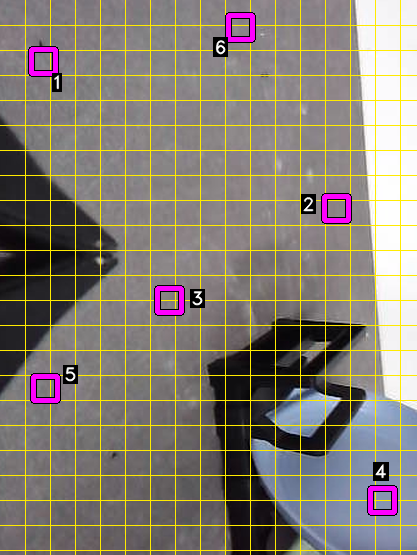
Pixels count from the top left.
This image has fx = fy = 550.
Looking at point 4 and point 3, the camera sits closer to point 3.
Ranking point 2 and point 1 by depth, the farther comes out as point 2.
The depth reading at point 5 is 0.272 m.
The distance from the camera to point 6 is 0.421 m.
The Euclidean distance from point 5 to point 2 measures 0.421 m.
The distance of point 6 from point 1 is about 0.208 m.
